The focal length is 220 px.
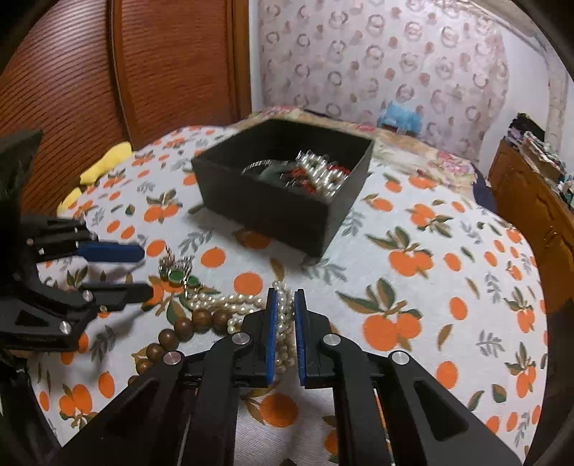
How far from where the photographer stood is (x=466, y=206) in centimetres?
21.5

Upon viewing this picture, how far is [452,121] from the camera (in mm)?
1255

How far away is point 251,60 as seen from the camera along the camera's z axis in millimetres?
1627

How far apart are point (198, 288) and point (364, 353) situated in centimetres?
12.4

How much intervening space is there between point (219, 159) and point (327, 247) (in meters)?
0.130

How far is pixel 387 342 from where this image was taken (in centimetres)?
12.3

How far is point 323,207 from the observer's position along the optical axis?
5.08 inches

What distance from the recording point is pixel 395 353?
0.217 feet

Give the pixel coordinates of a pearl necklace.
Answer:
(244, 305)

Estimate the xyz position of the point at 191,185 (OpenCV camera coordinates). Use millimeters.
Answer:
(-113, -67, 241)

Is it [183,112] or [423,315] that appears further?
[183,112]

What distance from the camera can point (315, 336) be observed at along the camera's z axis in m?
0.083

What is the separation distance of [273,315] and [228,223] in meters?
0.121

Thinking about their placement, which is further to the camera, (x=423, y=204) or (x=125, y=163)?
(x=125, y=163)

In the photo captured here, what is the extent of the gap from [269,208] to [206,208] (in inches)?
3.47

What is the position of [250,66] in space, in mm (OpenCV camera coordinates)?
(-356, -1755, 1669)

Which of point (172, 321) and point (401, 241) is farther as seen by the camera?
point (401, 241)

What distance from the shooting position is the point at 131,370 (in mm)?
105
